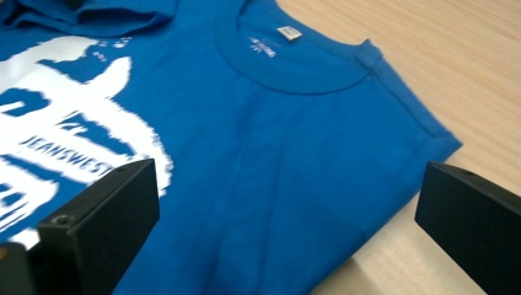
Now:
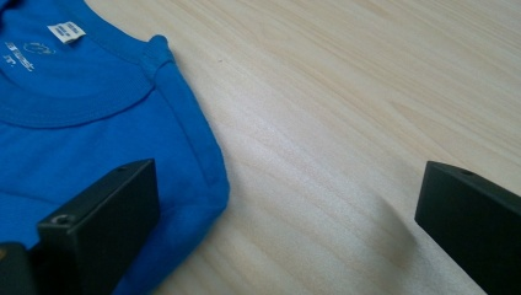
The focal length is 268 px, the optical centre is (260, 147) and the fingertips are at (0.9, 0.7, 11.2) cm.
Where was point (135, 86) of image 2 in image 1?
[350, 72]
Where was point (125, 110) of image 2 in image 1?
[348, 87]
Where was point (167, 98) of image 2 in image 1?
[383, 81]
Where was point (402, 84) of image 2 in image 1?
out of view
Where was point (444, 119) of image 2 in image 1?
out of view
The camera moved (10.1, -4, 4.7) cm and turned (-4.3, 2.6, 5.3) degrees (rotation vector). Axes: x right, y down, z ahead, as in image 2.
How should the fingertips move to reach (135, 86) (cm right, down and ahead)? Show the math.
Match in image 1: (350, 72)
Lens distortion: small
Without the rotation = (350, 72) rotated by (4.3, -2.6, -5.3) degrees = (330, 43)
Disparity in x = 330 - 135 = 195 px
Pixels from centre = 330 - 260 = 70 px
Depth = (focal length × move right - pixels from centre × move ahead) / disparity = (268 × 10.1 - 70 × 4.7) / 195 = (2706.8 - 329) / 195 = 2377.8 / 195 = 12.2 cm
Right of the camera = (x - centre x) × depth / focal length = (135 - 260) × 12.2 / 268 = -5.7 cm
Down from the camera = (y - centre y) × depth / focal length = (86 - 147) × 12.2 / 268 = -2.8 cm
Offset = (right, down, depth) - fingertips = (-5.7, -2.8, 12.2) - (0.9, 0.7, 11.2) = (-6.6, -3.5, 1.0) cm
Between the fingers? no
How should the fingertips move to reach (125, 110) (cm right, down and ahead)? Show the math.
Match in image 1: (348, 87)
Lens distortion: small
Without the rotation = (348, 87) rotated by (4.3, -2.6, -5.3) degrees = (330, 59)
Disparity in x = 330 - 125 = 205 px
Pixels from centre = 330 - 260 = 70 px
Depth = (focal length × move right - pixels from centre × move ahead) / disparity = (268 × 10.1 - 70 × 4.7) / 205 = (2706.8 - 329) / 205 = 2377.8 / 205 = 11.6 cm
Right of the camera = (x - centre x) × depth / focal length = (125 - 260) × 11.6 / 268 = -5.8 cm
Down from the camera = (y - centre y) × depth / focal length = (110 - 147) × 11.6 / 268 = -1.6 cm
Offset = (right, down, depth) - fingertips = (-5.8, -1.6, 11.6) - (0.9, 0.7, 11.2) = (-6.7, -2.3, 0.4) cm
Between the fingers? no
